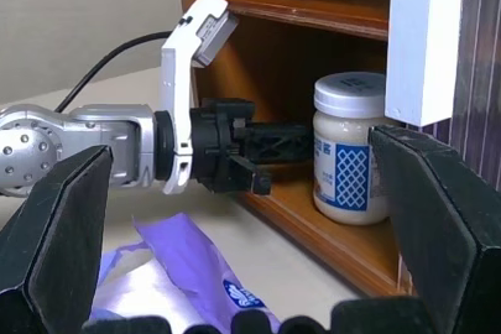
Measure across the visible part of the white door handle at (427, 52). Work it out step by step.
Real size ≈ 2.7 cm
Edge pixels: (387, 50), (457, 54)
Size in the image = √((457 − 387)² + (54 − 50)²) = 70 px
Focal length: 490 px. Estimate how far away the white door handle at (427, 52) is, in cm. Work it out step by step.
Distance = focal length × real size / size in the image = 490 × 2.7 / 70 = 18.9 cm
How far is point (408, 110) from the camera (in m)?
0.198
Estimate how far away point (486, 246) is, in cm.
6.7
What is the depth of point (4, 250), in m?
0.073
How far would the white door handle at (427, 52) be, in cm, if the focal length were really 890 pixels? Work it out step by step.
Distance = focal length × real size / size in the image = 890 × 2.7 / 70 = 34.3 cm
